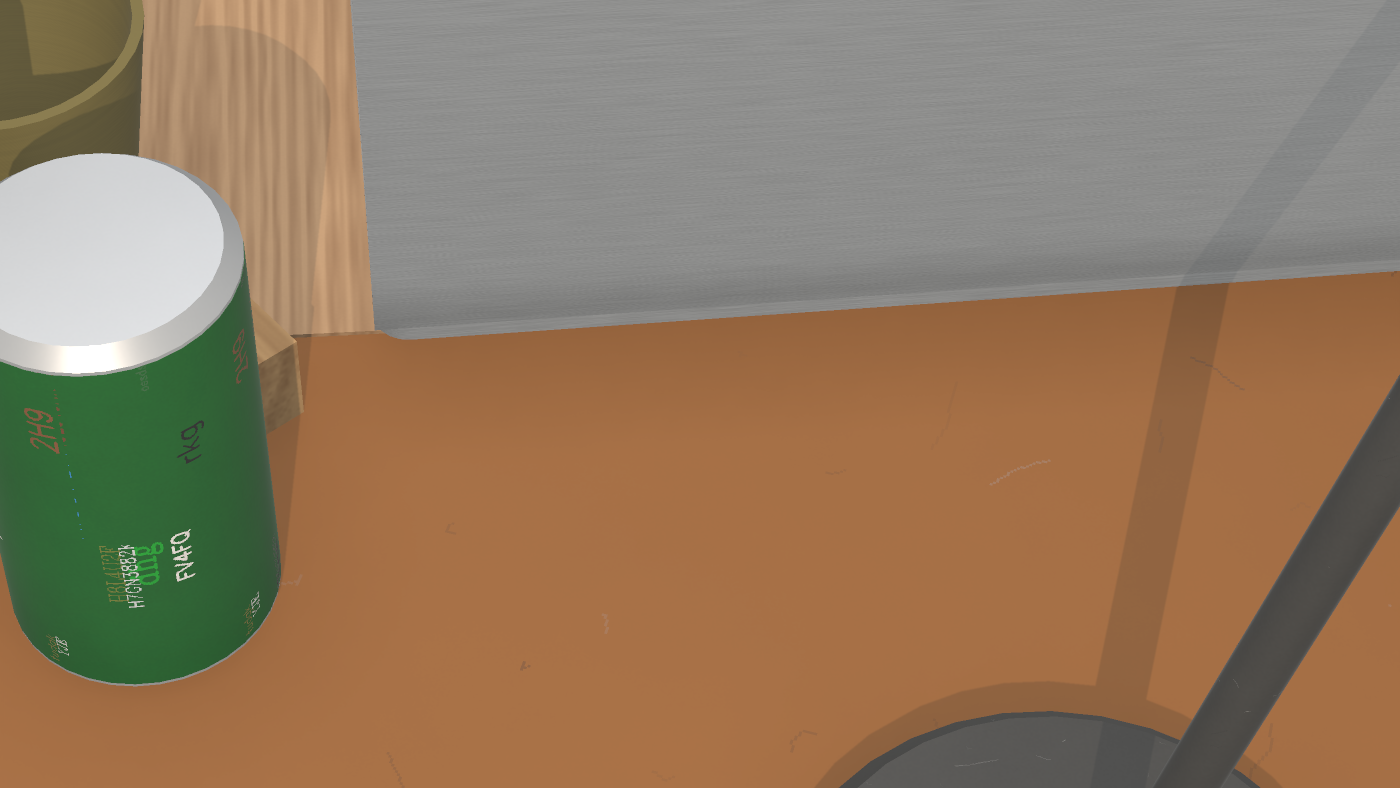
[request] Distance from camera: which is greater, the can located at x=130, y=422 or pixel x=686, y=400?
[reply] Pixel x=686, y=400.
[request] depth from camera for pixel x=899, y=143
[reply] 69 centimeters.
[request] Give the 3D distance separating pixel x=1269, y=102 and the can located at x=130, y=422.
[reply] 27 centimeters.
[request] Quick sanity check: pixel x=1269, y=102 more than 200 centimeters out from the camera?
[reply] No.
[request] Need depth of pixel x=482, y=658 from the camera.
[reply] 72 centimeters.
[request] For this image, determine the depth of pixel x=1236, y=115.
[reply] 69 centimeters.
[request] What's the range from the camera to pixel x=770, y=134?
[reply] 68 centimeters.
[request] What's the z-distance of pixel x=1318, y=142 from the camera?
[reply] 72 centimeters.
